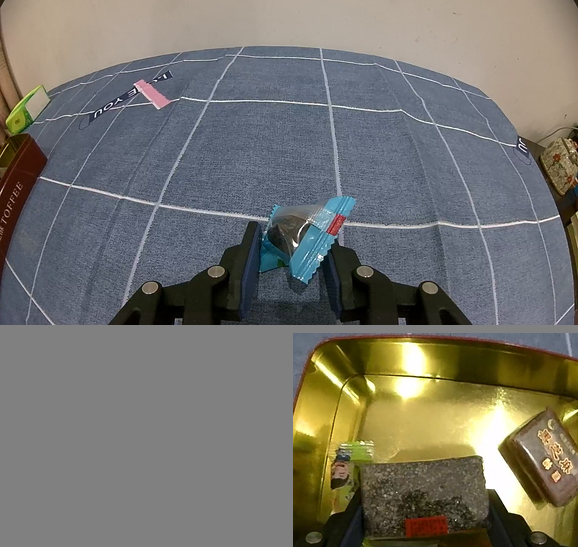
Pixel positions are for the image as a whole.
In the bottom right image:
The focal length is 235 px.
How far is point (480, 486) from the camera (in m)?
0.101
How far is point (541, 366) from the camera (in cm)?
11.0
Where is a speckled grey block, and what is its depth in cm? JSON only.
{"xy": [423, 493], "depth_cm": 10.0}
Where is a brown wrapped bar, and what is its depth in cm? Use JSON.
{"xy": [546, 457], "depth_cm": 11.2}
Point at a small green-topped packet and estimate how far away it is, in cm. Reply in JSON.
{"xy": [348, 463], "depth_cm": 13.2}
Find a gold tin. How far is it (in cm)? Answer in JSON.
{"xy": [297, 432], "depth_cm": 10.9}
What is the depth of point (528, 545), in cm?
7.0
